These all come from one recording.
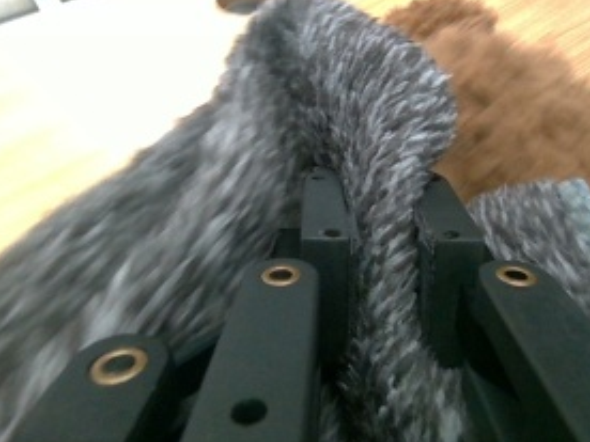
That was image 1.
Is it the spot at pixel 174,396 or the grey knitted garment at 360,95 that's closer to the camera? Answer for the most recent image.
The spot at pixel 174,396.
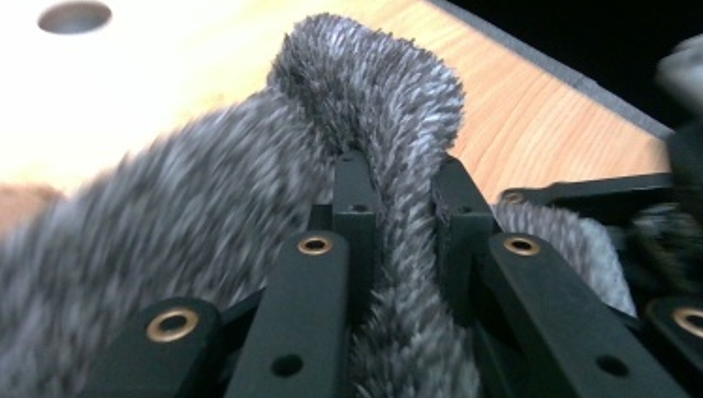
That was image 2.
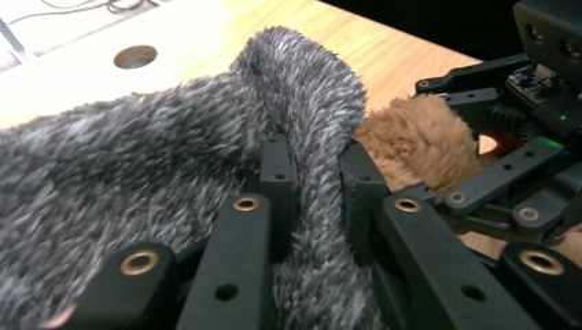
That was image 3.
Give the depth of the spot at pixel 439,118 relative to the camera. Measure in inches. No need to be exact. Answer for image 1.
4 inches.
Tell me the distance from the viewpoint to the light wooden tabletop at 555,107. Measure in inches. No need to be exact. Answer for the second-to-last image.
13 inches.
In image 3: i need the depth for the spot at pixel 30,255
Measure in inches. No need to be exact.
3 inches.
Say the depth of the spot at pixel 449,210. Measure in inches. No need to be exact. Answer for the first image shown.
4 inches.
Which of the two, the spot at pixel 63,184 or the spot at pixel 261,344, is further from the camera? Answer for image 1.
The spot at pixel 63,184.
